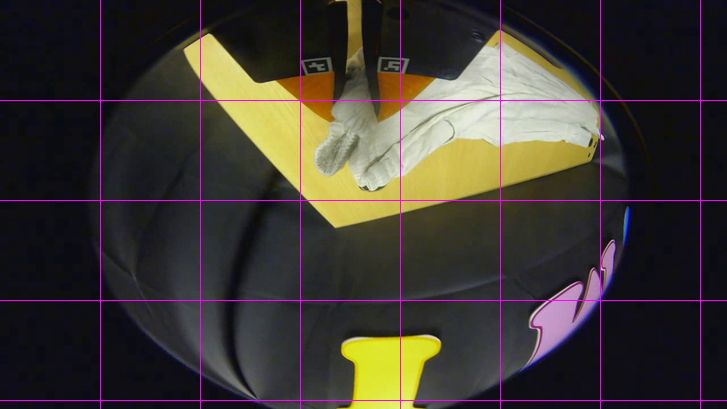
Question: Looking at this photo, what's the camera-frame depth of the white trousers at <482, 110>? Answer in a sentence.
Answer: It's about 17.8 centimeters away.

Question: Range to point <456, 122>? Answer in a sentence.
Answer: The depth is 20.4 centimeters.

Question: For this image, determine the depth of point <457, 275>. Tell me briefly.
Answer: About 24.6 centimeters.

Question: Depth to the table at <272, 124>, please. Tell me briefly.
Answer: About 19.8 centimeters.

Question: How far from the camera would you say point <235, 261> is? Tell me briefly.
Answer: 32.2 centimeters or so.

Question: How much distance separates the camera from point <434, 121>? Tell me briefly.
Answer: 20.3 centimeters or so.

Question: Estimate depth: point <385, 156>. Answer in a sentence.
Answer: The depth is 21.8 centimeters.

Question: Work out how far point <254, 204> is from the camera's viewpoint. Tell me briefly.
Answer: About 41.9 centimeters.

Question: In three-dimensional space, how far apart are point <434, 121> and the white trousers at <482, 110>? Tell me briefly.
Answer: Looks like 7.8 centimeters.

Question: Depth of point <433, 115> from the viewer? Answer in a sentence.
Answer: I'd say 19.9 centimeters.

